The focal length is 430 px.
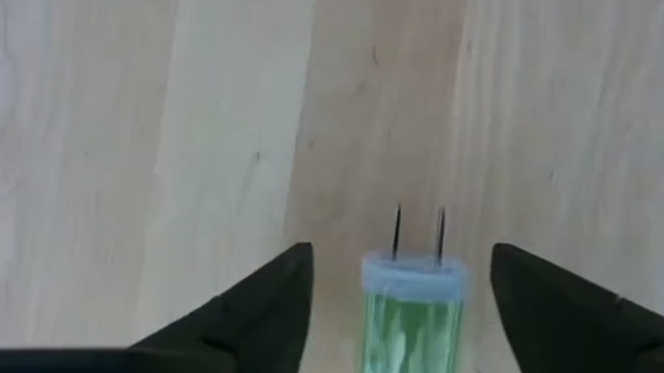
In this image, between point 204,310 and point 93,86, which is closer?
point 204,310

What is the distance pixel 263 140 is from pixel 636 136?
0.371 feet

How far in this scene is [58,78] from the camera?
14.6 cm

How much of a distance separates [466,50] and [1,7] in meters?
0.15

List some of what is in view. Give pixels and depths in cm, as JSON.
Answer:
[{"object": "small green plug adapter", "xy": [412, 328], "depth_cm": 11.2}]

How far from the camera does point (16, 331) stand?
15.0cm

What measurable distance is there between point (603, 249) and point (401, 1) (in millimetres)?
97

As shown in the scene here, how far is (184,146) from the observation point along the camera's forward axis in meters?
0.14

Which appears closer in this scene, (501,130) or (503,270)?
(503,270)

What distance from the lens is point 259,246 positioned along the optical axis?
137mm

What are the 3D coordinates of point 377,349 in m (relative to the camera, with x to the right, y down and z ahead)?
(0.012, 0.044, 0.115)

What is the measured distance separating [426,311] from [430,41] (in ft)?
0.26

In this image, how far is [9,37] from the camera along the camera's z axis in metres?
0.15

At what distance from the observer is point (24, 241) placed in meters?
0.15

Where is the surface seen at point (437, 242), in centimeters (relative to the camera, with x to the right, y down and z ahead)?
(3.2, 1.7, 12.9)

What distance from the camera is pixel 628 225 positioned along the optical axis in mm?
121

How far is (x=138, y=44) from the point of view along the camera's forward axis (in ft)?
0.47
